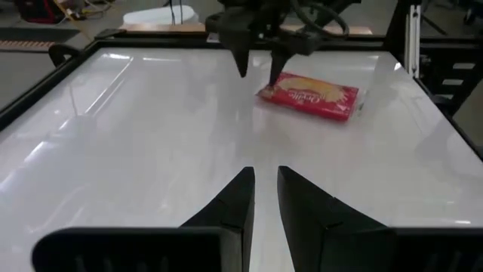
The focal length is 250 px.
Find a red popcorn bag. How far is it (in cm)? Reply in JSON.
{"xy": [326, 99], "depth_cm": 42.2}
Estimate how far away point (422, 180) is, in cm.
31.7
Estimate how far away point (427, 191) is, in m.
0.30
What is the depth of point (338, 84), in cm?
48.9
